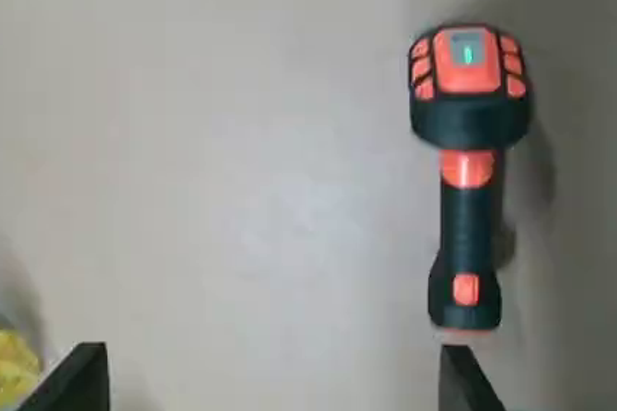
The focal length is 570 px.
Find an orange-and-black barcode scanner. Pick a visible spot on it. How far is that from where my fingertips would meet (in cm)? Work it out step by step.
Where the fingertips would meet: at (277, 352), depth ≈ 15.6 cm
Orange-and-black barcode scanner: at (468, 74), depth ≈ 32.1 cm
Ahead = object depth − fingertip depth = 32.1 − 15.6 = 16.5 cm
Right of the fingertips ≈ 10.0 cm
Down from the fingertips ≈ -10.5 cm
Straight-line distance = √(ahead² + right² + down²) = √(16.5² + 10.0² + (-10.5)²) = 22.0 cm
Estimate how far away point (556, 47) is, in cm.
37.6
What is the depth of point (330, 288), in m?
0.46
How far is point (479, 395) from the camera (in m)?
0.11
